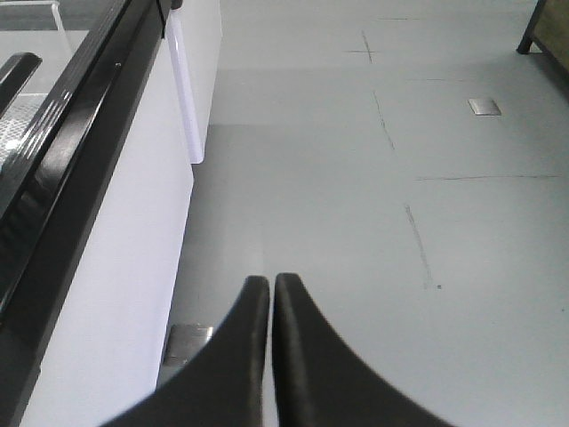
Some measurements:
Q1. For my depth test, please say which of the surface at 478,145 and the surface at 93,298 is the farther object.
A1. The surface at 478,145

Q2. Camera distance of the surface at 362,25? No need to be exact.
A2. 2.5 meters

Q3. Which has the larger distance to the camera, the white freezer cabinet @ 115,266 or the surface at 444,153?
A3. The surface at 444,153

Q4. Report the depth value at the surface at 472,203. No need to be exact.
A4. 1.5 meters

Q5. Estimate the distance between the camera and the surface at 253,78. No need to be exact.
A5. 2.1 meters

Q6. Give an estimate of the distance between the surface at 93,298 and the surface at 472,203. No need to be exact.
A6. 1.4 meters

